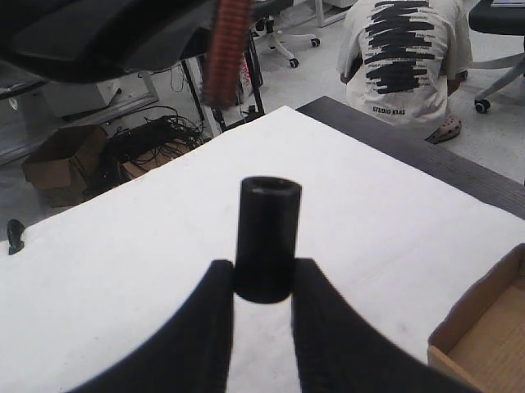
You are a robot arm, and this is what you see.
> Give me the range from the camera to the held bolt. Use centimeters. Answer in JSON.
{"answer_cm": 11.1}
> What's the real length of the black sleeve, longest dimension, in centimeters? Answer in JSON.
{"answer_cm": 3.7}
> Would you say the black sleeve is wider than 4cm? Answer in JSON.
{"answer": false}
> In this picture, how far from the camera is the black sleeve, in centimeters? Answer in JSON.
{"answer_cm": 11.3}
